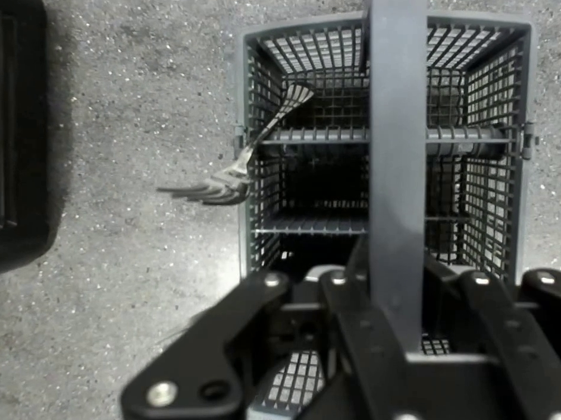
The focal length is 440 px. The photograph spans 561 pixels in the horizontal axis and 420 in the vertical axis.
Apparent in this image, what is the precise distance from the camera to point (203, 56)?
355mm

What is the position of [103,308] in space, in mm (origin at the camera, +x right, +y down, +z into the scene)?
(-153, 86, 386)

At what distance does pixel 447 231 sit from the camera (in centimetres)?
31.5

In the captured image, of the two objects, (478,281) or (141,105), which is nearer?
(478,281)

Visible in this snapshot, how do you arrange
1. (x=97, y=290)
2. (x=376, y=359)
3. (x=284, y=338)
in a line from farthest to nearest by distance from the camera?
1. (x=97, y=290)
2. (x=284, y=338)
3. (x=376, y=359)

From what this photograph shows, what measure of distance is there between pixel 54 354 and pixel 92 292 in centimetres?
6.8

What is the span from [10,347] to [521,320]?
1.411ft

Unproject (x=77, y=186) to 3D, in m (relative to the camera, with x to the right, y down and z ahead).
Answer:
(-0.172, -0.020, 0.378)

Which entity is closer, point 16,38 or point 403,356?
point 403,356

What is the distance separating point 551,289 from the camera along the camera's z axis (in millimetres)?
118

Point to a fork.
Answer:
(228, 177)

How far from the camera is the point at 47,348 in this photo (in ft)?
1.295

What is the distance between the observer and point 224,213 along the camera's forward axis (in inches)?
14.42

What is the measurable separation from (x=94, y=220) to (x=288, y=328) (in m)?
0.306

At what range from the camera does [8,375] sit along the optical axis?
40.0cm

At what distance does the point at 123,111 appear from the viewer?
0.367 meters

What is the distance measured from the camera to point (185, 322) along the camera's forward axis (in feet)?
1.236

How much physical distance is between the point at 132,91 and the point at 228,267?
0.165 m
